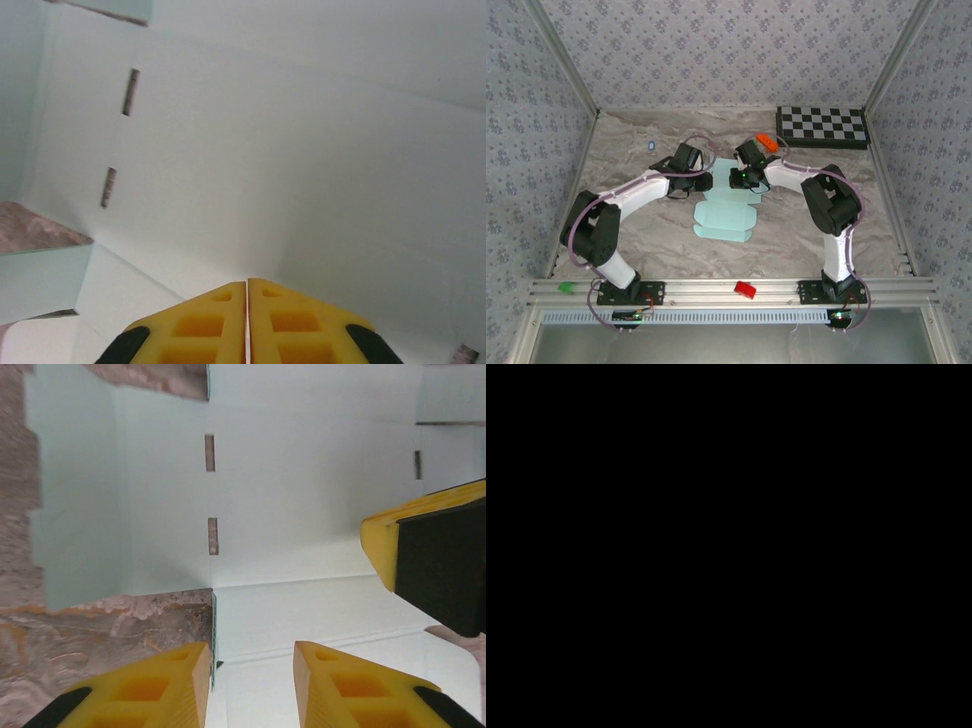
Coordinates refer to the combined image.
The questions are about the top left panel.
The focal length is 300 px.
Query: I want to touch the paper box at pixel x=288, y=151. How should I move, in my own frame? [m]
Result: right 0.015 metres; up 0.038 metres; forward 0.028 metres
